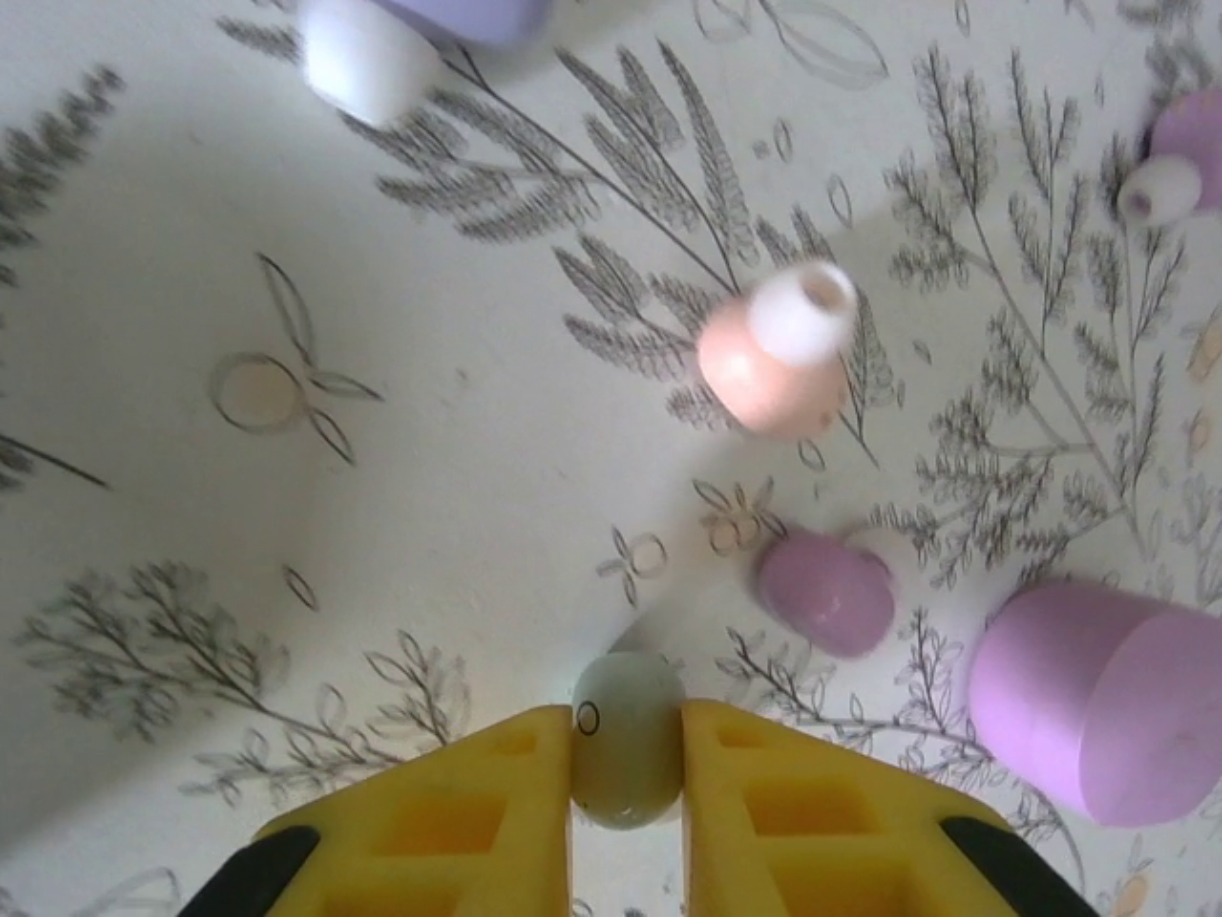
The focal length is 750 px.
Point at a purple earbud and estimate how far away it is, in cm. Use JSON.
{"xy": [825, 593], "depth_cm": 10.1}
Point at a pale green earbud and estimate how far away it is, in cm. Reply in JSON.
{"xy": [627, 761], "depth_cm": 8.7}
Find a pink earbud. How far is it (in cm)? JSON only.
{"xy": [772, 363], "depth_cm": 8.8}
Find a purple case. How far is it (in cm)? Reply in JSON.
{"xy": [1096, 707], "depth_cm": 11.9}
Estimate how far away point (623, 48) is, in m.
0.09
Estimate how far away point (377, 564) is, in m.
0.09
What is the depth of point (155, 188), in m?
0.07
